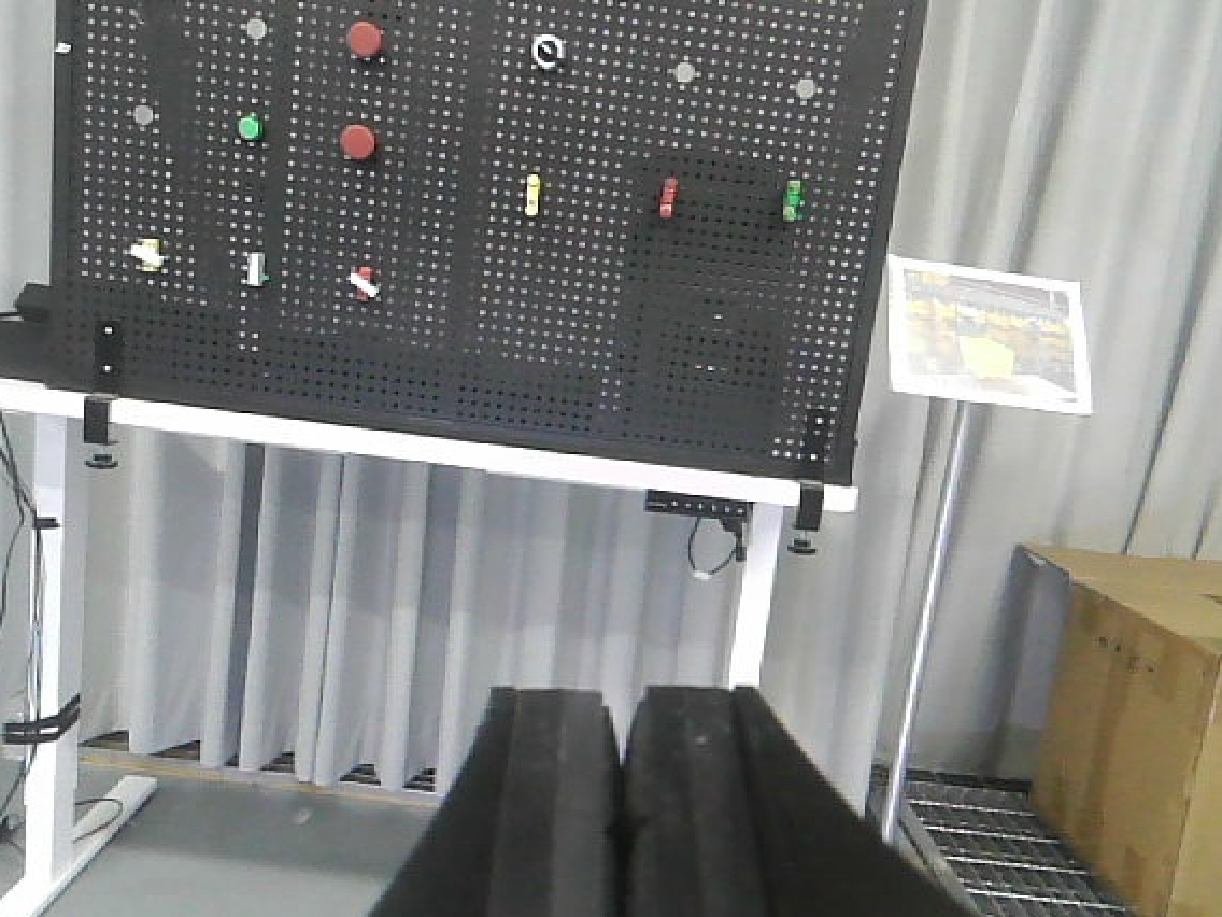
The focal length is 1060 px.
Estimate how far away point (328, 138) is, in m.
1.260
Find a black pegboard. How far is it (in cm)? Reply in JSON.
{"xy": [476, 283], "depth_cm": 129.7}
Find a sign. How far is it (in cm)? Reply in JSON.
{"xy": [986, 332], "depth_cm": 155.4}
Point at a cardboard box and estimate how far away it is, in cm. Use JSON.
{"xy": [1197, 754], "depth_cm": 156.9}
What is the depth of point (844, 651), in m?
2.085
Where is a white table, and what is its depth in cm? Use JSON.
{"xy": [433, 446], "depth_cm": 131.4}
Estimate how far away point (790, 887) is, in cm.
8.0
